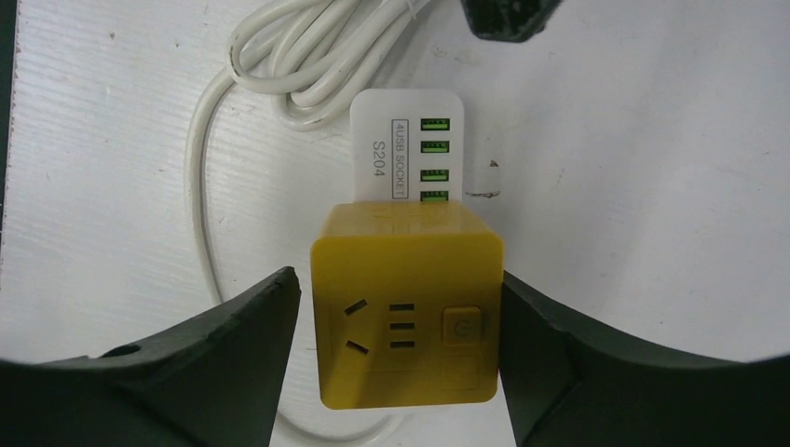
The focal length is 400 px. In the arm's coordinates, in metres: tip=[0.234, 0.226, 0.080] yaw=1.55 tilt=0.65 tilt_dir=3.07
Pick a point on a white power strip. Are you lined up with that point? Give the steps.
White power strip: pixel (407, 120)
Spot straight below the gripper: (392, 275)
Offset right in the picture: about 0.008 m
Offset up in the picture: about 0.057 m
Picture right, in the arm's axes = (cos(yaw), sin(yaw)) = (cos(1.55), sin(1.55)) = (0.021, 1.000)
Picture up, in the arm's axes = (-sin(yaw), cos(yaw)) = (-1.000, 0.021)
Move = offset right * picture right + offset up * picture up = 0.008 * (0.021, 1.000) + 0.057 * (-1.000, 0.021) = (-0.057, 0.009) m
New position = tip + move = (0.234, 0.226) + (-0.057, 0.009) = (0.177, 0.235) m
Length of the move = sqrt((-0.057)^2 + 0.009^2) = 0.058 m
Lined up (within 0.02 m)? 0.058 >= 0.02, so no
